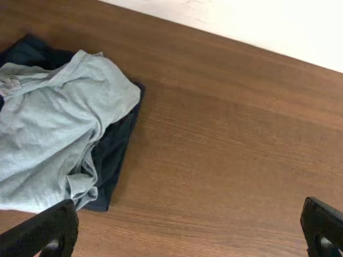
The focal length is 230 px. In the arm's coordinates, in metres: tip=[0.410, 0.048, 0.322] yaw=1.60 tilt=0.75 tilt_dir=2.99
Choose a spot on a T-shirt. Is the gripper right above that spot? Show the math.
T-shirt: at (49, 128)
Going straight down, the gripper lands at: (159, 199)
Offset right in the image ≈ -0.162 m
Offset up in the image ≈ 0.095 m
Image right, in the arm's axes = (cos(yaw), sin(yaw)) = (cos(1.60), sin(1.60)) = (-0.029, 1.000)
Image up, in the arm's axes = (-sin(yaw), cos(yaw)) = (-1.000, -0.029)
Move = offset right × image right + offset up × image up = -0.162 × (-0.029, 1.000) + 0.095 × (-1.000, -0.029) = (-0.090, -0.165) m
New position = tip + move = (0.410, 0.048) + (-0.090, -0.165) = (0.320, -0.117) m
Length of the move = √((-0.090)² + (-0.165)²) = 0.188 m
Lined up (within 0.02 m)? 0.188 ≥ 0.02, so no
